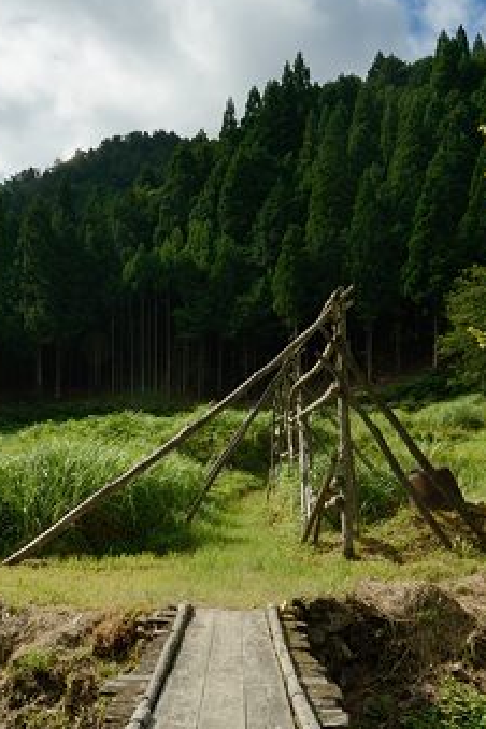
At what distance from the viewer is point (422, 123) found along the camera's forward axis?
52336mm

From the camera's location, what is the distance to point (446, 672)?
21.4 feet

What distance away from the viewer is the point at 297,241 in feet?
138

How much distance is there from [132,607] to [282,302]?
113 feet

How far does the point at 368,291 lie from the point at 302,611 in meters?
35.8

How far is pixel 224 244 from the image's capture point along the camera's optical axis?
150ft

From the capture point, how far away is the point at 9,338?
43.3m

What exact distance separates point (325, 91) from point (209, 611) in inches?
3240

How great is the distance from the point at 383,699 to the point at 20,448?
23.4 feet

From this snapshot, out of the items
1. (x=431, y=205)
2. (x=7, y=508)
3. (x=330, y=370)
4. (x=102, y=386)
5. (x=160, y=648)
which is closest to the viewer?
(x=160, y=648)

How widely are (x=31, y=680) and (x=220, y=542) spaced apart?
4774mm

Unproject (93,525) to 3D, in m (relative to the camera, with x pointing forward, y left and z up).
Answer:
(10.09, 1.96, -2.13)

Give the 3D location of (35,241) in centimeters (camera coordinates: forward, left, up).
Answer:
(4324, 1104, 623)

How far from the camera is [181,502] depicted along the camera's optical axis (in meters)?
11.2

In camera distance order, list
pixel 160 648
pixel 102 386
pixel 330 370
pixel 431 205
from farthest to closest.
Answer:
pixel 102 386 → pixel 431 205 → pixel 330 370 → pixel 160 648

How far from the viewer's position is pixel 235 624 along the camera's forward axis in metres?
6.65

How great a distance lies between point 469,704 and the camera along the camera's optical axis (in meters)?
6.10

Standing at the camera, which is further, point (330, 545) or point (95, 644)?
point (330, 545)

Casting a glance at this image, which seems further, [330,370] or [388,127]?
[388,127]

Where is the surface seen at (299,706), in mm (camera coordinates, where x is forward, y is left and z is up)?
(4561, -348, -2087)

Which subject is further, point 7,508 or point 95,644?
point 7,508

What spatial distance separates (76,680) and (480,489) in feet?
36.5

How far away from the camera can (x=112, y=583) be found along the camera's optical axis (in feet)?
25.9
